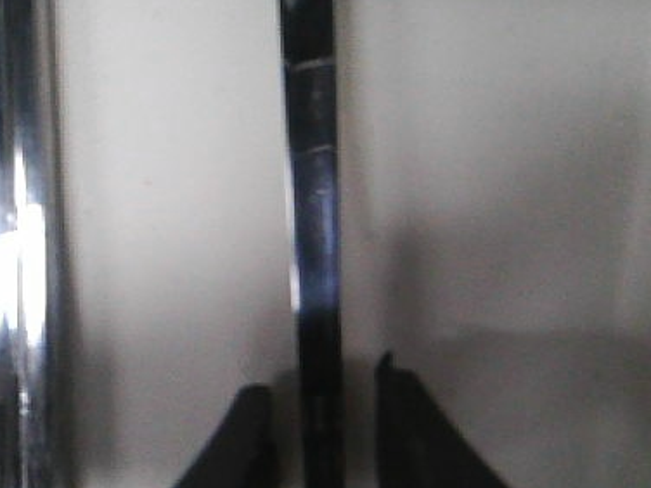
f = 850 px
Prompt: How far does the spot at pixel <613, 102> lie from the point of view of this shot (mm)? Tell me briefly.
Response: Seen from the camera, the spot at pixel <613, 102> lies at a depth of 116 mm.

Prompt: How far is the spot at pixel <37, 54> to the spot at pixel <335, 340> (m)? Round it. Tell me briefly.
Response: distance from the spot at pixel <37, 54> to the spot at pixel <335, 340> is roughly 0.06 m

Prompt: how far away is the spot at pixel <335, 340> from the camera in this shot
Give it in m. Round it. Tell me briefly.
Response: The spot at pixel <335, 340> has a depth from the camera of 0.12 m.

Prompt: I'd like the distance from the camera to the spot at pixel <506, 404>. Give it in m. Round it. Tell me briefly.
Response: Along the camera's viewing axis, the spot at pixel <506, 404> is 0.13 m out.

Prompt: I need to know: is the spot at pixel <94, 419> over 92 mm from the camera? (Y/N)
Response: Y

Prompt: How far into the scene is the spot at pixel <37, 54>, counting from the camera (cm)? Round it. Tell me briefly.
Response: The distance between the lens and the spot at pixel <37, 54> is 11 cm.

